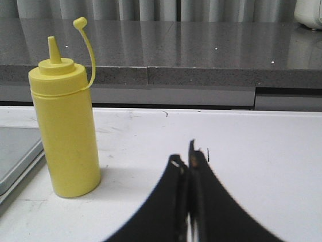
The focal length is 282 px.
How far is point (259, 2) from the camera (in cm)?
112.0
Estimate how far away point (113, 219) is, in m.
0.336
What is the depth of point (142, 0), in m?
1.114
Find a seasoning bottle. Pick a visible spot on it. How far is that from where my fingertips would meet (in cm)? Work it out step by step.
Where the fingertips would meet: pixel (189, 175), depth ≈ 11.7 cm
Seasoning bottle: pixel (66, 127), depth ≈ 32.6 cm
Ahead = object depth - fingertip depth = 32.6 - 11.7 = 20.9 cm
Right of the fingertips ≈ -13.5 cm
Down from the fingertips ≈ 0.3 cm
Distance = sqrt(ahead^2 + right^2 + down^2) = sqrt(20.9^2 + (-13.5)^2 + 0.3^2) = 24.9 cm
